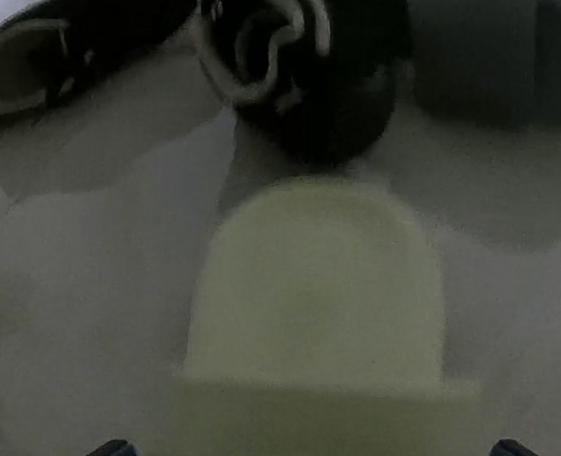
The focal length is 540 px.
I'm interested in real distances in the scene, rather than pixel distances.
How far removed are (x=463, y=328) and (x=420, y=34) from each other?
199mm

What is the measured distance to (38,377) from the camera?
210mm

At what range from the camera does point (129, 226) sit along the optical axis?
11.04 inches

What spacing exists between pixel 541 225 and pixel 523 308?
65mm

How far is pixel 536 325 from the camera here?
0.698ft

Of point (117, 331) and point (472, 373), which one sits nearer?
point (472, 373)

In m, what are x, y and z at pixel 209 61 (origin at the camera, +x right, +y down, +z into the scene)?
(-0.042, -0.100, 0.310)

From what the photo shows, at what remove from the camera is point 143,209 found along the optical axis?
0.291m

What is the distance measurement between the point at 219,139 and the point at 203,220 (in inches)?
3.22

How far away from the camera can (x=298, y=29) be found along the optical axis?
0.837 ft

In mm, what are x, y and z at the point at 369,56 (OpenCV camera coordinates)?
(46, -92, 275)

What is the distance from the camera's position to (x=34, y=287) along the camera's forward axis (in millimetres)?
251

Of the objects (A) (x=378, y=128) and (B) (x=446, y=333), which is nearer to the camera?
(B) (x=446, y=333)

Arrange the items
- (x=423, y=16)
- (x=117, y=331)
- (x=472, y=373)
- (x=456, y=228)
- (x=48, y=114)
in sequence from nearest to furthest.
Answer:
(x=472, y=373) < (x=117, y=331) < (x=456, y=228) < (x=423, y=16) < (x=48, y=114)

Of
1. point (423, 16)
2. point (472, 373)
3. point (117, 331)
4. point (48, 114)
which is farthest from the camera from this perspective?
point (48, 114)

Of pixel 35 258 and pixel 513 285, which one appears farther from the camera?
pixel 35 258

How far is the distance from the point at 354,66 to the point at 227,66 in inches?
3.21

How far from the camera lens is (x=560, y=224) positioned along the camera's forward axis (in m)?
0.264

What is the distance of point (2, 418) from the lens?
0.637ft

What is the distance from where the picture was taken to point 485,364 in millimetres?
200

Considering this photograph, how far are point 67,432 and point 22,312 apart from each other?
3.01 inches

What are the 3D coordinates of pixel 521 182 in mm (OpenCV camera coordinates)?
(139, -30, 293)

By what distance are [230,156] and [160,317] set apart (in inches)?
5.00
